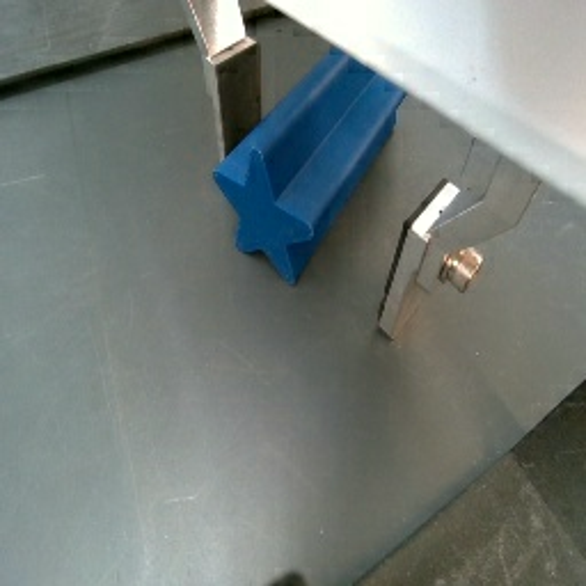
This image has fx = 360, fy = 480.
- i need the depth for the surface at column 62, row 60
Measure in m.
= 0.215
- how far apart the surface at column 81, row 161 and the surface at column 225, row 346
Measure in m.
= 0.118
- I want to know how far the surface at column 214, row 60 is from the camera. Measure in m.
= 0.140
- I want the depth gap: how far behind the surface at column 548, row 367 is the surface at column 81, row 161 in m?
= 0.059
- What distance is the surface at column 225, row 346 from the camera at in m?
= 0.128
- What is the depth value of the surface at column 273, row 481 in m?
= 0.106
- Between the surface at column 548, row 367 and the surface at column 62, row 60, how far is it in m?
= 0.274
